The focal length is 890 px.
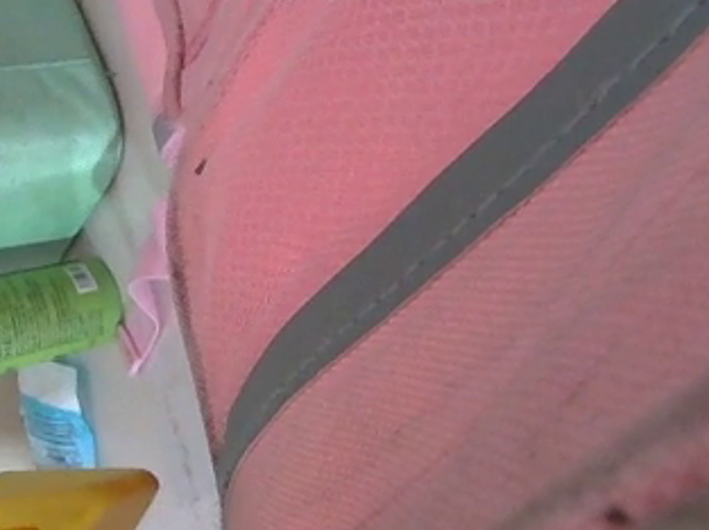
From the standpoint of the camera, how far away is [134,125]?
0.432 meters

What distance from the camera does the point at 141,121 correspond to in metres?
0.427

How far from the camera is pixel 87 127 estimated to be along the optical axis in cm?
42.4

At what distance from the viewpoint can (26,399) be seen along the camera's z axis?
565 millimetres

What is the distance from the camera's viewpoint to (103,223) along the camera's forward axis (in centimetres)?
47.5

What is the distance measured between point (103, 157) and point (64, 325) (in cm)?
9.1

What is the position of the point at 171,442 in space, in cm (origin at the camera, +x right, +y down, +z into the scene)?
(-9.8, 9.5, 46.9)

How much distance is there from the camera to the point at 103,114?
42.9cm

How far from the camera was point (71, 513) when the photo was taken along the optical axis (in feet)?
0.360

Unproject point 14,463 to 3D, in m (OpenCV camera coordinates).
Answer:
(-0.256, 0.149, 0.654)

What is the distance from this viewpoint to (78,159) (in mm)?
427

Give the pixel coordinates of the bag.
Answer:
(680, 517)
